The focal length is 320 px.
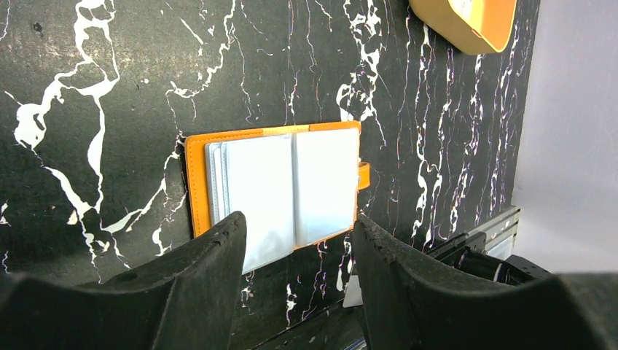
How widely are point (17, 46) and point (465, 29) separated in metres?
0.366

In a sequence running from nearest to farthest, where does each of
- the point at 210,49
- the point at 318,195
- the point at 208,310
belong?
the point at 208,310 < the point at 210,49 < the point at 318,195

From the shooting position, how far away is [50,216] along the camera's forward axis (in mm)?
157

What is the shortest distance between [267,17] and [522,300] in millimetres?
225

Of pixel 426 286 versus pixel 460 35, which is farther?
pixel 460 35

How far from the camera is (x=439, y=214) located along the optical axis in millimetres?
444

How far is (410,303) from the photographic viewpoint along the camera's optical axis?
0.068 m

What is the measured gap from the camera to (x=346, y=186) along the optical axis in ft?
0.907

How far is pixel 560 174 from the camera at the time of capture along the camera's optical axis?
61.7 centimetres

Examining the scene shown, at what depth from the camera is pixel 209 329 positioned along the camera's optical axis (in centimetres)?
8.9

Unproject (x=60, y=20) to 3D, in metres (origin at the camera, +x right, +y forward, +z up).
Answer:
(-0.115, 0.147, 0.075)

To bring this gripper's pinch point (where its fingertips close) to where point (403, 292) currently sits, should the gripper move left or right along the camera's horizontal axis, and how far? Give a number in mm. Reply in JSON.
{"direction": "right", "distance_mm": 25}

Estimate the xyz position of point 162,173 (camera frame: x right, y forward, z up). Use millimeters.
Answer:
(-85, 190, 3)

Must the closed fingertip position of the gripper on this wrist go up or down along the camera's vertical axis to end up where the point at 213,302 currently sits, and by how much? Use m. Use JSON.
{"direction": "down", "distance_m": 0.019}

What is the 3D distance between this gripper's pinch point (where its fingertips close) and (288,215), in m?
0.096

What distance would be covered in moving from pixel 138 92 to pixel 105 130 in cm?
2.8

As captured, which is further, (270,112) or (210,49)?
(270,112)

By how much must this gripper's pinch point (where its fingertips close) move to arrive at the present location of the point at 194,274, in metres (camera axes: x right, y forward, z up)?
(-0.024, -0.072, -0.006)

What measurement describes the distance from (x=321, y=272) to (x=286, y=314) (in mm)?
49

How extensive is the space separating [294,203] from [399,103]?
0.173 meters

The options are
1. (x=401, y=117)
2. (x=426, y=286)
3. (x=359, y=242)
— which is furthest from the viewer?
(x=401, y=117)

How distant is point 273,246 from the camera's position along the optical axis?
0.239 metres

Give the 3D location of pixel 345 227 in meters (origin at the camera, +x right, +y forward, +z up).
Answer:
(0.039, 0.288, -0.045)

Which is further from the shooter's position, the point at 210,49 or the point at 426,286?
the point at 210,49

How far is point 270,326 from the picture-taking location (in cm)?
26.8

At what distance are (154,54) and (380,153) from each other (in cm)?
22.8

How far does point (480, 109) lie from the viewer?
0.480m
